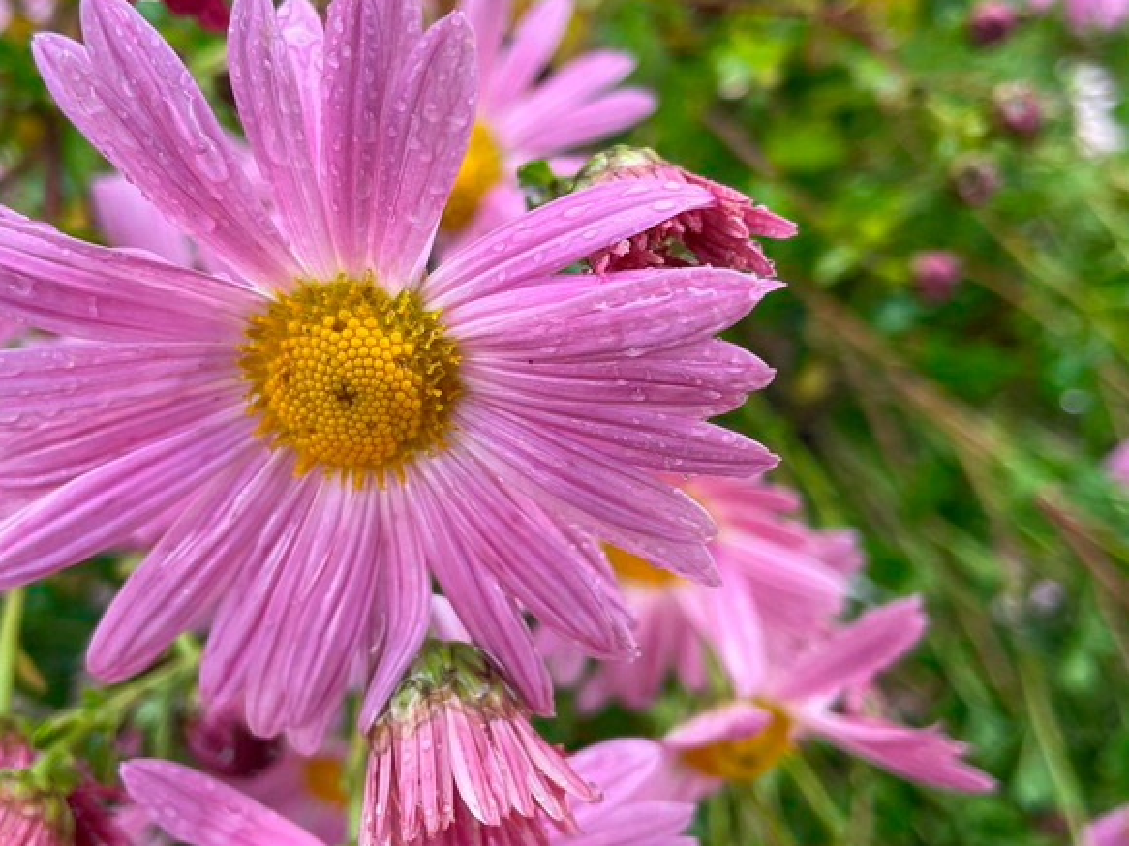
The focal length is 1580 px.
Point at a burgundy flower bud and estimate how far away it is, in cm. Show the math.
Position in the image: (688, 227)
Edge pixels: (576, 184), (794, 235)
Apparent size = √((794 − 576)² + (235 − 184)²) = 224 px
Physical size ≈ 1.8 cm
Distance from the camera = focal length × physical size / apparent size = 1580 × 1.8 / 224 = 12.7 cm
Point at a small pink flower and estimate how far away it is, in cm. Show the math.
Position in the image: (814, 705)
Edge pixels: (663, 740), (961, 744)
Apparent size = √((961 − 663)² + (744 − 740)²) = 298 px
Physical size ≈ 3.4 cm
Distance from the camera = focal length × physical size / apparent size = 1580 × 3.4 / 298 = 18.0 cm
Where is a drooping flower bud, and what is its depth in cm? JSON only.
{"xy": [461, 775], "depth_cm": 13.2}
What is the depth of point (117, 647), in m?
0.143
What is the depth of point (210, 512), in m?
0.149
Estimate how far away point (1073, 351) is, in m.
0.261
